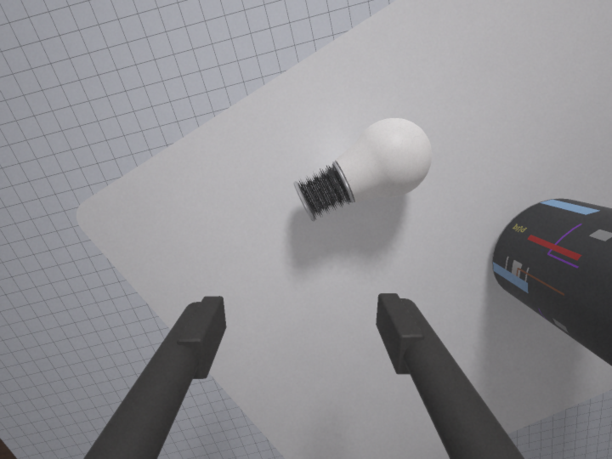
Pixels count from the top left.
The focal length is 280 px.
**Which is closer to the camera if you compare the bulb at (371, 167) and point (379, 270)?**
the bulb at (371, 167)

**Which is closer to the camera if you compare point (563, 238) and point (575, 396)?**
point (563, 238)

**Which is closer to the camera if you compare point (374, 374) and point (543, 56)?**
point (543, 56)

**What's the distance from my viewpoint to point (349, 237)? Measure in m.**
Around 0.19 m.

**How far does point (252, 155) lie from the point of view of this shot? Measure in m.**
Around 0.17 m.

